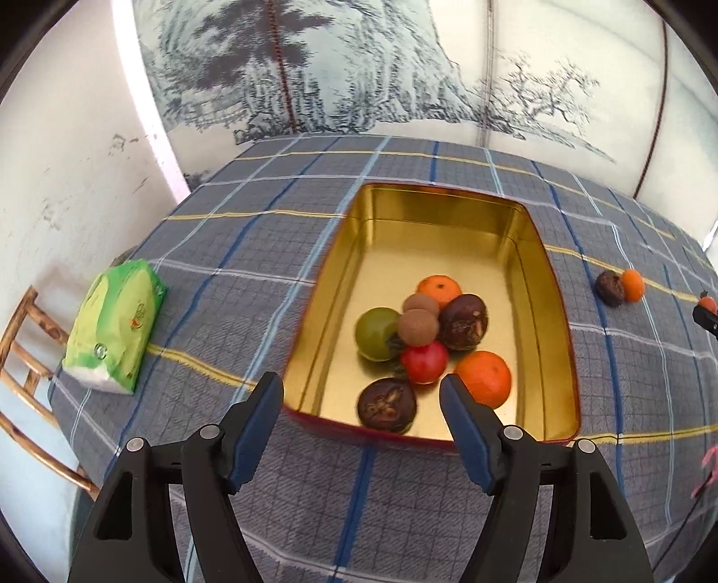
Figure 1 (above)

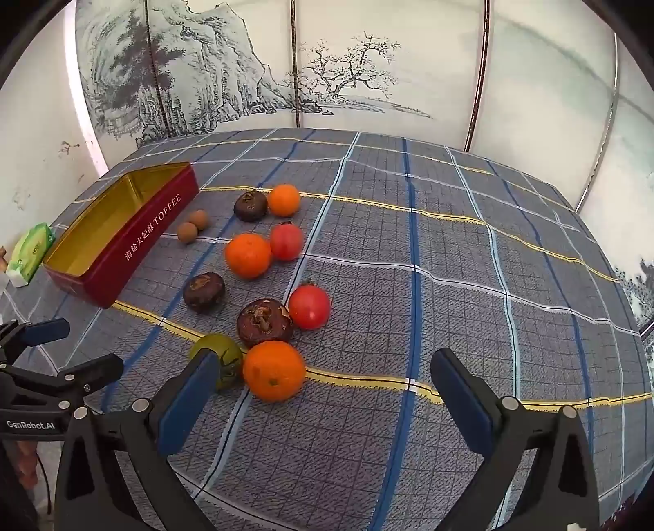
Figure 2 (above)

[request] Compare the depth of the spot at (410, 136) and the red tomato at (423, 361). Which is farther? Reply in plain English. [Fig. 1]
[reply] The spot at (410, 136) is the farther one.
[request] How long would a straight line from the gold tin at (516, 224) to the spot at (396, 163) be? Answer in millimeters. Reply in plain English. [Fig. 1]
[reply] approx 238 millimetres
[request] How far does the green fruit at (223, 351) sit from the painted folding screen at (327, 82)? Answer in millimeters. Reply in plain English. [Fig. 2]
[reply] roughly 694 millimetres
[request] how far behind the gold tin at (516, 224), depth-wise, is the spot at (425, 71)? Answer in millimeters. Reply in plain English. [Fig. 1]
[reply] The spot at (425, 71) is farther by 196 millimetres.
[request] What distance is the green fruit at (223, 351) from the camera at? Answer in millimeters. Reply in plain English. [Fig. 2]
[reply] Around 144 millimetres.
